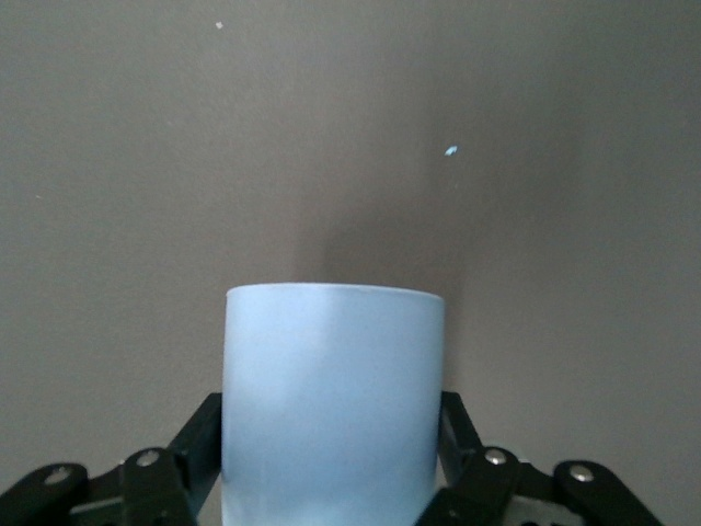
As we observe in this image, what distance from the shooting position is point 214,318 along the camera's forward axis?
24.1 centimetres

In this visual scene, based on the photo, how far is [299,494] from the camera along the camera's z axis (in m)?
0.115

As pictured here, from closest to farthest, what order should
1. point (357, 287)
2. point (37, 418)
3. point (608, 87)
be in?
point (357, 287) → point (37, 418) → point (608, 87)

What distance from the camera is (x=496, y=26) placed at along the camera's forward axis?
257 mm

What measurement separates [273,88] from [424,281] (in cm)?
14.4

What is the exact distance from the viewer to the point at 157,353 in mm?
239

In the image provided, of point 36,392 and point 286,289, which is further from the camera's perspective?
point 36,392

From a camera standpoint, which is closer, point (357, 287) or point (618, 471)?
point (357, 287)

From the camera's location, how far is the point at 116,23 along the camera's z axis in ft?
0.809

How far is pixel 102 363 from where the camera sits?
0.237 metres

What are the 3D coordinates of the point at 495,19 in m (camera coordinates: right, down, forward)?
(0.087, -0.150, 0.257)

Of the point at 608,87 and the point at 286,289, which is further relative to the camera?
the point at 608,87

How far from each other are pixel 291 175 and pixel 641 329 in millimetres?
227

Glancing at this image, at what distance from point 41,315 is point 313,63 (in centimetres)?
21.3

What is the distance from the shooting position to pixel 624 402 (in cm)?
24.9

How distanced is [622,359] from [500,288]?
8.5 centimetres

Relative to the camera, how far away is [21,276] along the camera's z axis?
9.34 inches

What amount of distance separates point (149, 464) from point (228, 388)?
30 millimetres

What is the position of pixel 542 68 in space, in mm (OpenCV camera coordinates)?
(116, -120, 257)

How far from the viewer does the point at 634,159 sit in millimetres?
257

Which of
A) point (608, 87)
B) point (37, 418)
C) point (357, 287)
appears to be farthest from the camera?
point (608, 87)

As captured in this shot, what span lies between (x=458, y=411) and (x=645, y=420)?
183 millimetres

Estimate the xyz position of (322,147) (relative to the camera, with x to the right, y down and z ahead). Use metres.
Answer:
(-0.018, -0.069, 0.249)
